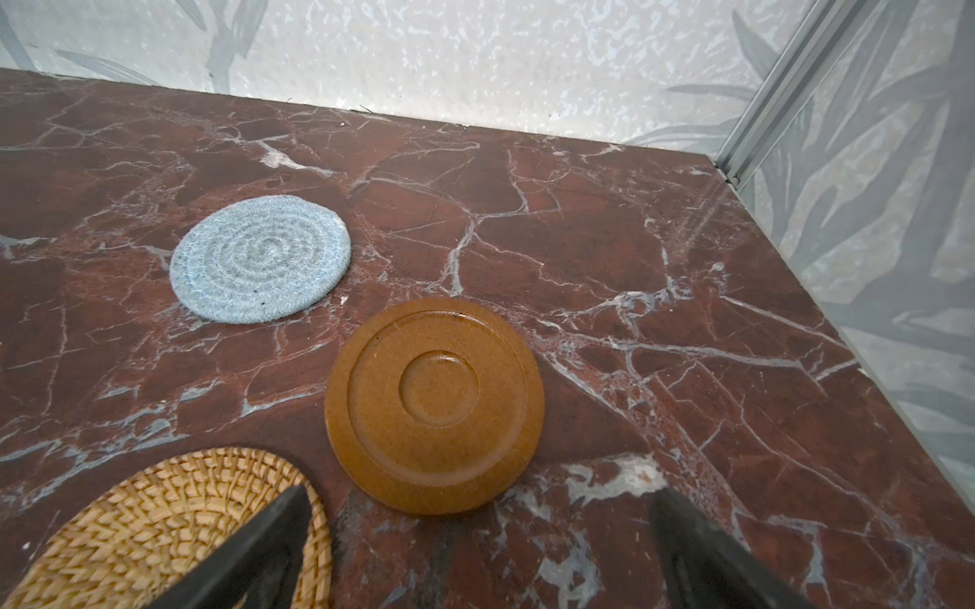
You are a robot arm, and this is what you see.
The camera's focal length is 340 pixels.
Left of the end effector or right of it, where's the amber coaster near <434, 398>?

left

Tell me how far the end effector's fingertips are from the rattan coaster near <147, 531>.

13.5 cm

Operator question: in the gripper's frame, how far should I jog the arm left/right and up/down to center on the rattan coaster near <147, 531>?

12.5 cm left, then 4.5 cm down

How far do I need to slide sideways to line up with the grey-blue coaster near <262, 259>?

13.3 cm left

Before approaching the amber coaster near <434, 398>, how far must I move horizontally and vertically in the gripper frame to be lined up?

1.8 cm left, then 2.9 cm down

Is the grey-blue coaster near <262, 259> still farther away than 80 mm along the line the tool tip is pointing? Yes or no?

yes

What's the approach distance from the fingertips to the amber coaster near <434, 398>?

7.4 cm

